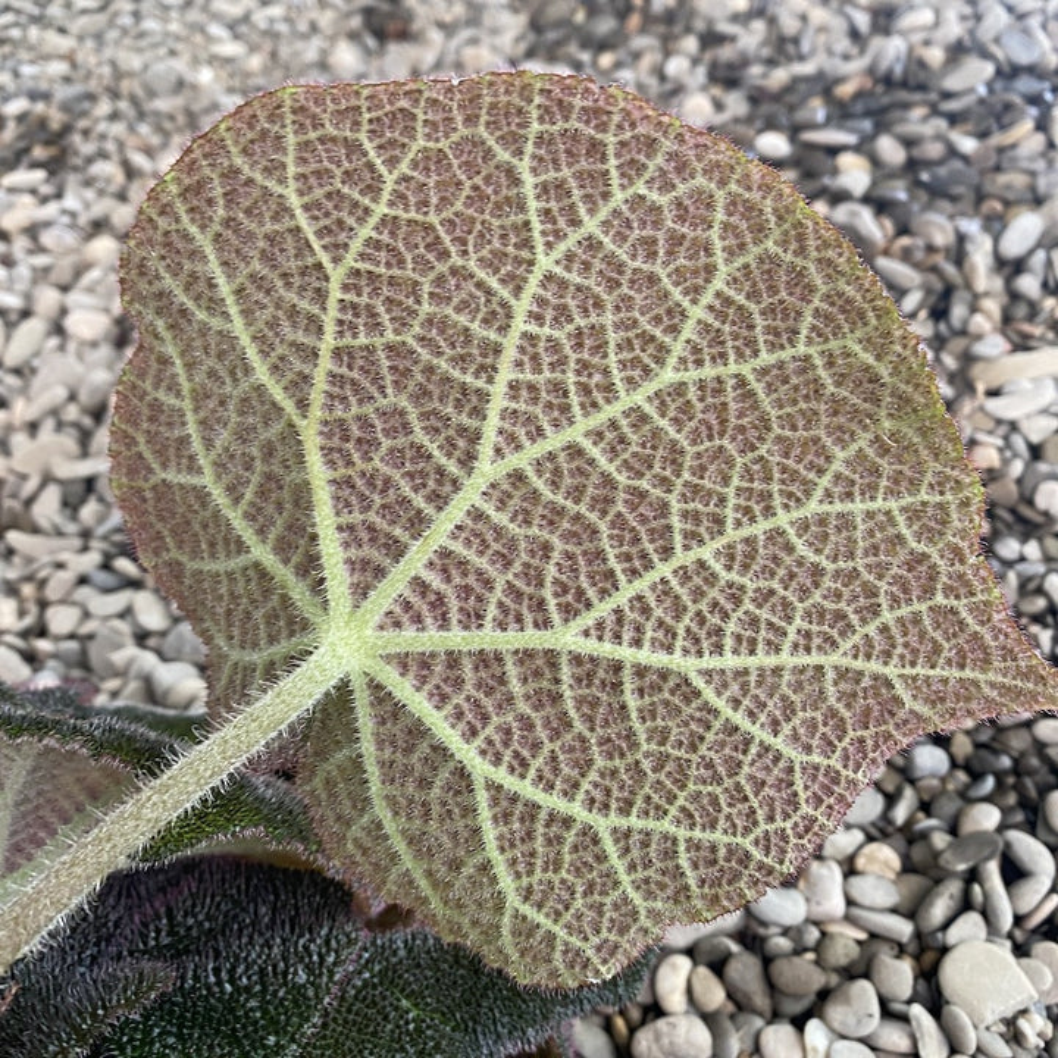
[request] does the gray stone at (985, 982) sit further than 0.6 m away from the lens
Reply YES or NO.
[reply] NO.
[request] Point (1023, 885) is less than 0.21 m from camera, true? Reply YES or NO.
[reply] NO.
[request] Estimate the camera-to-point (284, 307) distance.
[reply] About 0.354 m from the camera.
